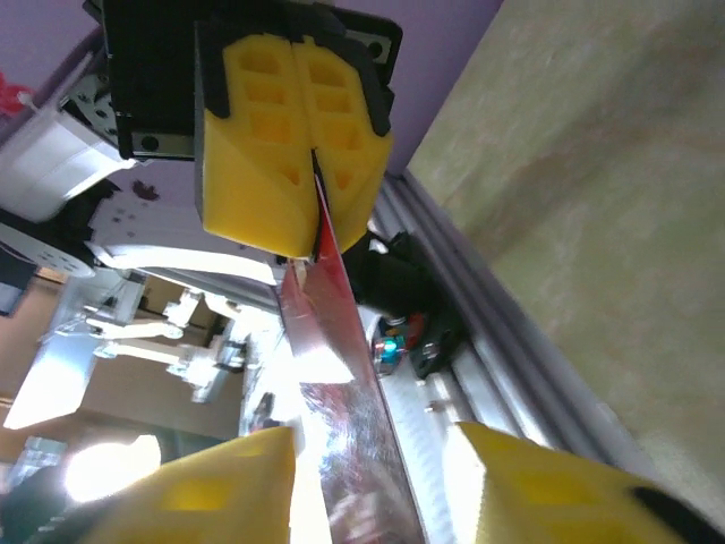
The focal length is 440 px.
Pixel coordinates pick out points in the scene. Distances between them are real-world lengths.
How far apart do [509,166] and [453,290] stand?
12.9 centimetres

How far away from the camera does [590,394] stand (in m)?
0.26

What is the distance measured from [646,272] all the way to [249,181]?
245 mm

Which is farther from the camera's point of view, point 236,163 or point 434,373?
point 434,373

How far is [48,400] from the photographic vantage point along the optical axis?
2.807ft

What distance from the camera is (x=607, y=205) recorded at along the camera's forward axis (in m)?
0.30

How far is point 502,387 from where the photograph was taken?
1.076 feet

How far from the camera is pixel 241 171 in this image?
4.20 inches

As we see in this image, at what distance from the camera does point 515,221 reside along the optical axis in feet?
1.24

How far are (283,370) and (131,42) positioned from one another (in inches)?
28.53

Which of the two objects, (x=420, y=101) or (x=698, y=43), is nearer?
(x=698, y=43)

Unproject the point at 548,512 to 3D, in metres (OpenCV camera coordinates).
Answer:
(0.025, 0.032, 0.059)

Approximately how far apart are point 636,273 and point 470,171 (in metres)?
0.24

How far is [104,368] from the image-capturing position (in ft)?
9.84

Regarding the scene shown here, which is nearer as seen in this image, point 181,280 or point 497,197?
point 497,197

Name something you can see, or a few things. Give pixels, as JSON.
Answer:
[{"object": "glossy card", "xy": [340, 397]}]

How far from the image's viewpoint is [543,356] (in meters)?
0.30

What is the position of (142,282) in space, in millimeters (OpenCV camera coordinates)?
(-441, 20, 866)
